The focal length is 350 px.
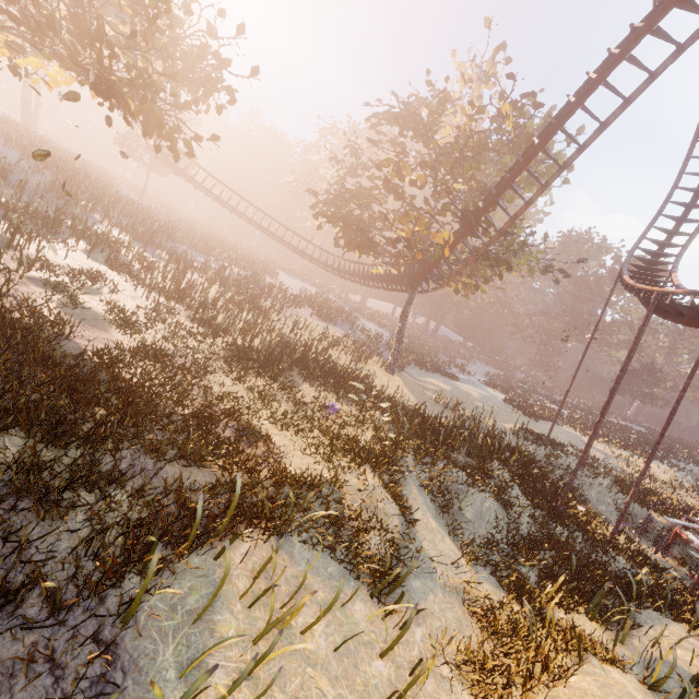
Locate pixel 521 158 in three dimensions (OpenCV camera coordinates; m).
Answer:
(7.84, -8.69, 15.94)

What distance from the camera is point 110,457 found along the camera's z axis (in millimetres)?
6281

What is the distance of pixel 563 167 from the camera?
14.8 meters

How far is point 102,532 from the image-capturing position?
15.3 feet

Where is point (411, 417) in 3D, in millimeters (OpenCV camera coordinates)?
(3004, 3323, 17016)

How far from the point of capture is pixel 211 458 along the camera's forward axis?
791 cm

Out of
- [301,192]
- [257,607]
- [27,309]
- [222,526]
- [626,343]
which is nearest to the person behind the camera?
[257,607]

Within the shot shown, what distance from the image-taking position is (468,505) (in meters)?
11.2

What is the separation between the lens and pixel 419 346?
166 ft

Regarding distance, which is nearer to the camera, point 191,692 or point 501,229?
point 191,692

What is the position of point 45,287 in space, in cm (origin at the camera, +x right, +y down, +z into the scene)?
(-926, -188, 1064)

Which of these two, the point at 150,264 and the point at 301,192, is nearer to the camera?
the point at 150,264

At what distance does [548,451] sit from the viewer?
20734 mm

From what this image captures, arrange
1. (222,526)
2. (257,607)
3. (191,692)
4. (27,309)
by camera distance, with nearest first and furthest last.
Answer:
(191,692) → (257,607) → (222,526) → (27,309)

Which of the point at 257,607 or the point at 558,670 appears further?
the point at 558,670

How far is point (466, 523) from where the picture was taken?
10.8 meters

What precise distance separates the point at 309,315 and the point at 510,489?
68.8ft

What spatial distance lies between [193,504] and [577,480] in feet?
66.0

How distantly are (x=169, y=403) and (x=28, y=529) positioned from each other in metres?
4.48

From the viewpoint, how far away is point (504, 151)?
19.6 metres

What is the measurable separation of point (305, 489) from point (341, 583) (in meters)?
2.43

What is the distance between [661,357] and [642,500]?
70.3 meters

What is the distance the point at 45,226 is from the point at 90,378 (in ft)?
42.3
